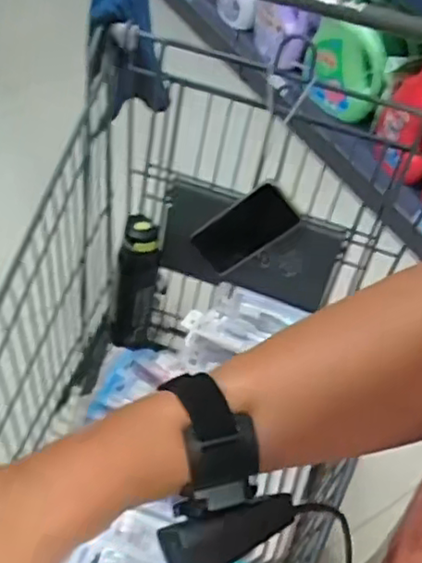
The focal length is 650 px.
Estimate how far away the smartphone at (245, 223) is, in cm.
91.9
